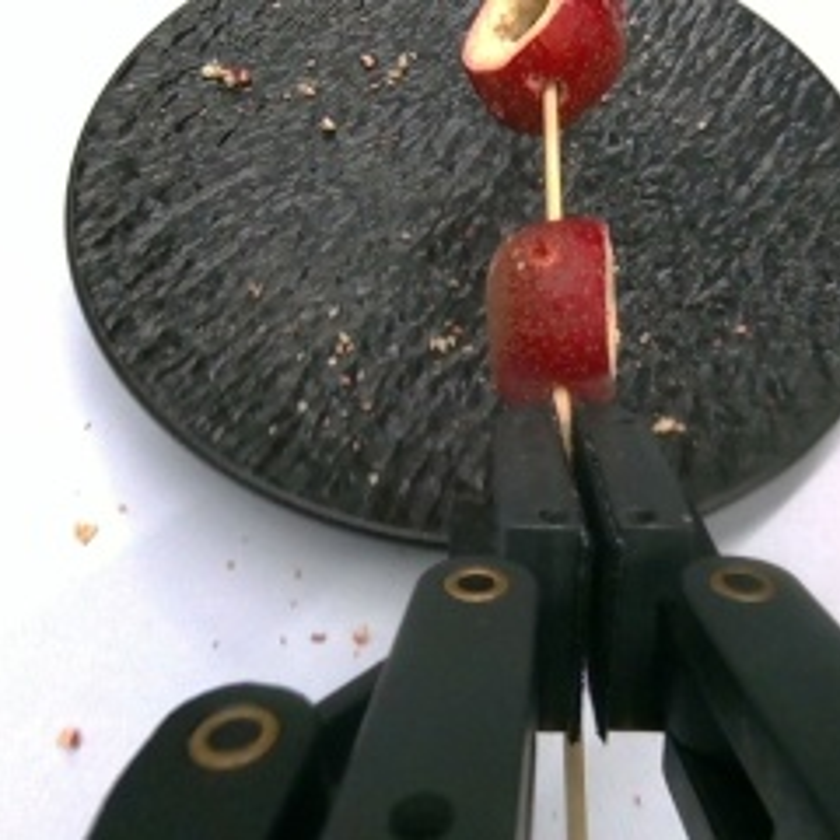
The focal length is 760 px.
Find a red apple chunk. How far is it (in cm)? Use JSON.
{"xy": [551, 281], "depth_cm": 9.5}
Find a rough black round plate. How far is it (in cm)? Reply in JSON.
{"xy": [281, 243], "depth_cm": 19.1}
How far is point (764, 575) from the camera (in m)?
0.071
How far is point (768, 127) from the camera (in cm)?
21.7
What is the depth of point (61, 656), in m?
0.154
